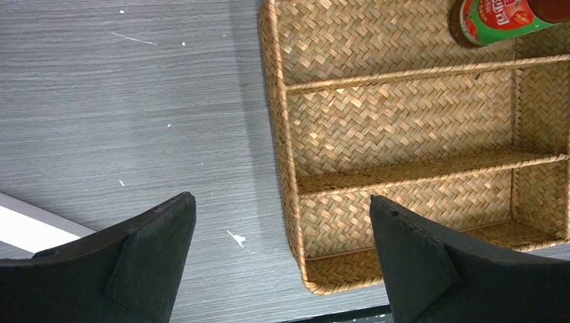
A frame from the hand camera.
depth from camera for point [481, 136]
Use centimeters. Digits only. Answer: 30.7
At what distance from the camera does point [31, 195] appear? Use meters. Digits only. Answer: 0.266
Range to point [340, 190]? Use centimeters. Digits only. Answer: 23.5
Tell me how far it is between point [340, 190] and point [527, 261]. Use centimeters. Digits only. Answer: 17.5
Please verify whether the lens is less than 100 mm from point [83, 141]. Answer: no
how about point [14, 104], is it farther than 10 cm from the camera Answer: yes
